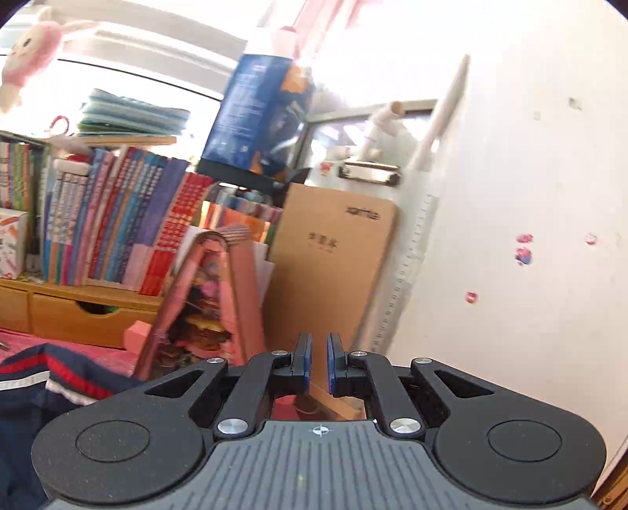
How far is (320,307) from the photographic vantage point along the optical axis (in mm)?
391

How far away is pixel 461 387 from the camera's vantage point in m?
0.073

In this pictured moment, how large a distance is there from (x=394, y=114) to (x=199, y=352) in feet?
1.335

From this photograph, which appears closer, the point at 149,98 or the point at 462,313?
the point at 462,313

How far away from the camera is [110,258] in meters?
0.376

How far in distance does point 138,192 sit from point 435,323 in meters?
0.451

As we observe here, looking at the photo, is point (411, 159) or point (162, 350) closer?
point (162, 350)

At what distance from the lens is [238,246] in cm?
26.0

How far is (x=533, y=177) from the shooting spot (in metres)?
0.234

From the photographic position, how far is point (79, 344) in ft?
1.064

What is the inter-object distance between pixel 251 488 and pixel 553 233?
11.95 inches

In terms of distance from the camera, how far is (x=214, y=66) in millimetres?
494

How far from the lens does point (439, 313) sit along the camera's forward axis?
0.304m

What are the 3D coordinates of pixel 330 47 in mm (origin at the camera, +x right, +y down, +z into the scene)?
(24, -564, 587)

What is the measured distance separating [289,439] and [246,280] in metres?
0.238

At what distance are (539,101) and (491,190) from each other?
0.133 m

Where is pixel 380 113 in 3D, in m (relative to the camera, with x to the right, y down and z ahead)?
(0.089, -0.235, 0.388)

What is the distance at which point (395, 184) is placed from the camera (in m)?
0.355

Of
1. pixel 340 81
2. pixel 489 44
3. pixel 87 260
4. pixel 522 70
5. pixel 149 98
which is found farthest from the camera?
pixel 340 81

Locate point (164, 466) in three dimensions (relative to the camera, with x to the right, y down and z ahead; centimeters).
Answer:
(-2.9, 3.6, 4.0)

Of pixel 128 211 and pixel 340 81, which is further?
pixel 340 81

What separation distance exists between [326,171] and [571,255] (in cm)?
34.9

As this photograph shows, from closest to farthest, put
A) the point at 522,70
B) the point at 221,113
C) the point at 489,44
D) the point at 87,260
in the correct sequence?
1. the point at 522,70
2. the point at 489,44
3. the point at 87,260
4. the point at 221,113
